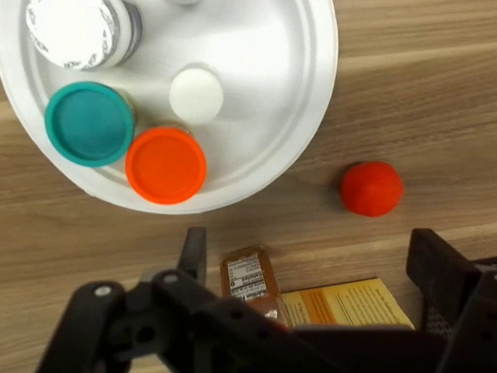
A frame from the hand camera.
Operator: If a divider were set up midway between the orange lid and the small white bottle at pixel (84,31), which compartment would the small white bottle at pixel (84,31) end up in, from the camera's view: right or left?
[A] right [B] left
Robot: [B]
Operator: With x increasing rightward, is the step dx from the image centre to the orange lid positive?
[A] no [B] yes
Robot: [A]
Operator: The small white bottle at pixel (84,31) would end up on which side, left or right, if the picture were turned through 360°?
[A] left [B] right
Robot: [A]
